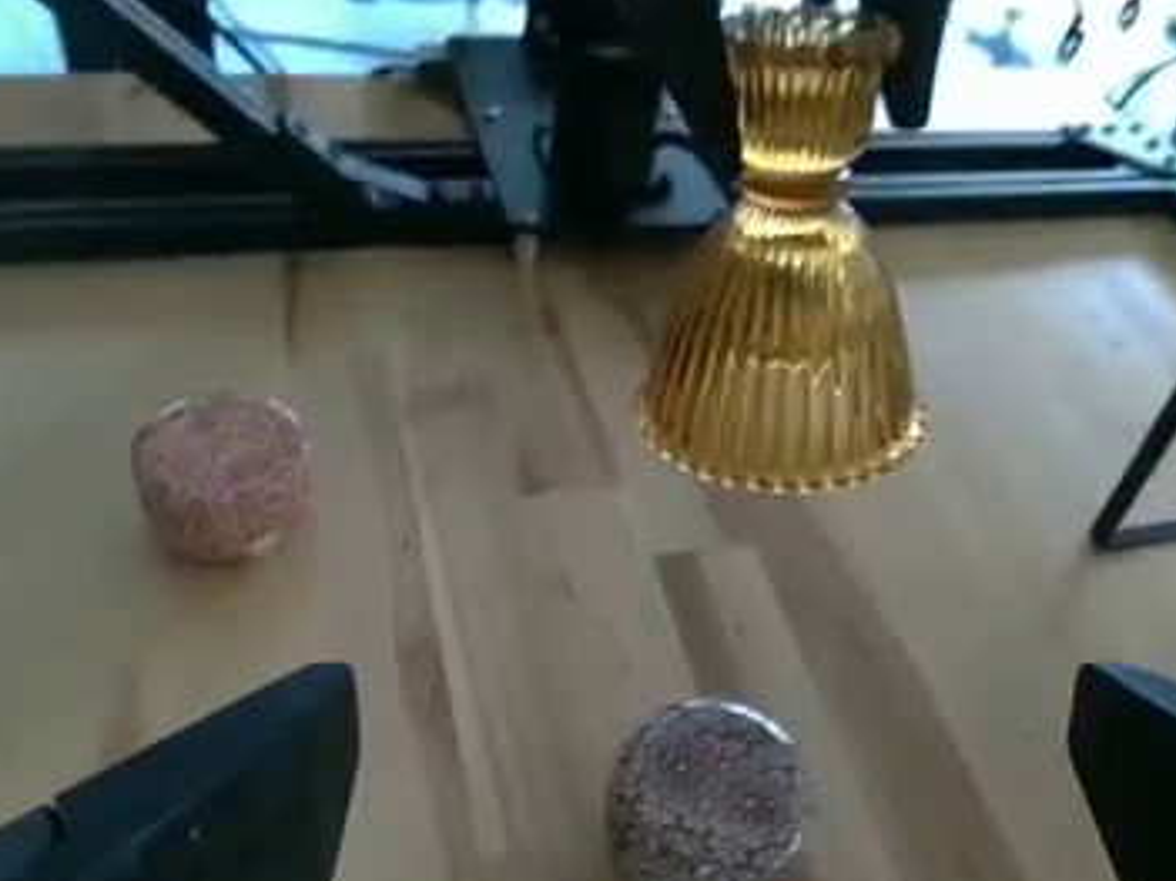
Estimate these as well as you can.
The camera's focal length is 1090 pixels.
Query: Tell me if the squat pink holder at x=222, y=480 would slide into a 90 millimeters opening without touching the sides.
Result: yes
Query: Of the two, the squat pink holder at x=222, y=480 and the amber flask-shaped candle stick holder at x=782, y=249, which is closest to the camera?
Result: The amber flask-shaped candle stick holder is in front.
